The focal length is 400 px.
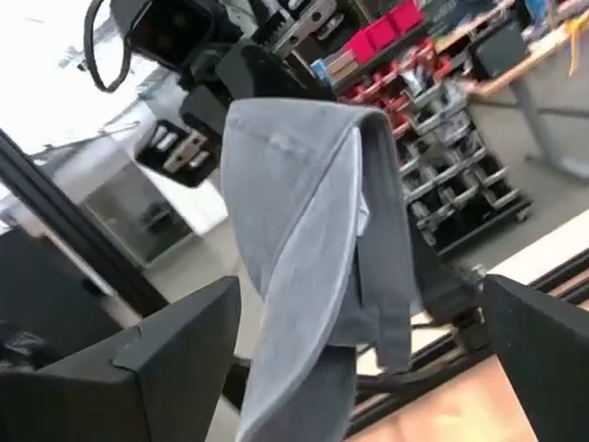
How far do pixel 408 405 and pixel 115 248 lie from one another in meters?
0.504

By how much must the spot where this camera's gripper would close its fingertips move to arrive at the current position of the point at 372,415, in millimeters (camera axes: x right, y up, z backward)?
(110, -300, -530)

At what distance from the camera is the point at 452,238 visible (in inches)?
86.41

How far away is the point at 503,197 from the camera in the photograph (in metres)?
2.108

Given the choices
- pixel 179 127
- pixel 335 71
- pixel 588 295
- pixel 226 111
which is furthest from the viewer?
pixel 335 71

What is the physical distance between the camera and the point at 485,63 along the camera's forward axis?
6.309 ft

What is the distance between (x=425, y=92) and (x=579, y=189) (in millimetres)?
1003

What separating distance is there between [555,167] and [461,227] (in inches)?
29.25

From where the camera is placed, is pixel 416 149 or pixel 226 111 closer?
pixel 226 111

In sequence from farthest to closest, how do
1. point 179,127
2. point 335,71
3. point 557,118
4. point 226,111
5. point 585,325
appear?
point 557,118, point 335,71, point 179,127, point 226,111, point 585,325

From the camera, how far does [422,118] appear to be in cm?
200.0

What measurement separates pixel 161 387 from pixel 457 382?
64.0 centimetres

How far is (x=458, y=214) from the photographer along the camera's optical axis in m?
2.180

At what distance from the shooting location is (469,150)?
2.045m

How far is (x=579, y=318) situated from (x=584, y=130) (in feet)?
9.956

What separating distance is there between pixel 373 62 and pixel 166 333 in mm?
2065

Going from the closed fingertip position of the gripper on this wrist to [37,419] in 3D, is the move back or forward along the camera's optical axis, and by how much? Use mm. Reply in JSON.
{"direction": "back", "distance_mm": 66}

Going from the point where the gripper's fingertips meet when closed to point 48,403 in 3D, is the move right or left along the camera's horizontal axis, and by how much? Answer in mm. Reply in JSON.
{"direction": "left", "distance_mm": 44}

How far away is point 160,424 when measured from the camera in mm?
67

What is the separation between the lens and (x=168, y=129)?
0.293 metres

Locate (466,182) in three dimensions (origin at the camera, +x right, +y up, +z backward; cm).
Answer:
(94.0, 21.0, -209.9)

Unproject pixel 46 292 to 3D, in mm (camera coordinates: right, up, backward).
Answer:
(-1546, -449, -2559)

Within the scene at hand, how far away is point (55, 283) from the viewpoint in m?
2.676

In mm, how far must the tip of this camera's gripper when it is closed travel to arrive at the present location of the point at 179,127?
231

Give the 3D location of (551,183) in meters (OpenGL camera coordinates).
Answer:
(1.510, 0.220, -2.219)

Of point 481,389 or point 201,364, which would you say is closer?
point 201,364

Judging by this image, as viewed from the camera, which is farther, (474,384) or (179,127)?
(474,384)
